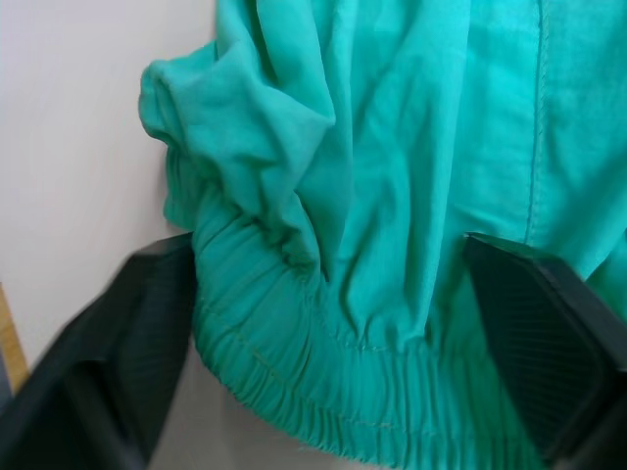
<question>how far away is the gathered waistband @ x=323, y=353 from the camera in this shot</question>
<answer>approx. 0.089 metres</answer>
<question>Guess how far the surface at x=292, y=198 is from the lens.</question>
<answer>approx. 0.084 metres</answer>
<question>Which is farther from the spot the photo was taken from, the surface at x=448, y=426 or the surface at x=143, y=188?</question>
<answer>the surface at x=143, y=188</answer>
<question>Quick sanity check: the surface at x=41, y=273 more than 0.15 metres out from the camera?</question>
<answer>no</answer>
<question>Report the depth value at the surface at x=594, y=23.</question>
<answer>approx. 0.093 metres</answer>
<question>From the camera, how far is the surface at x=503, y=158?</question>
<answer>approx. 0.096 metres</answer>
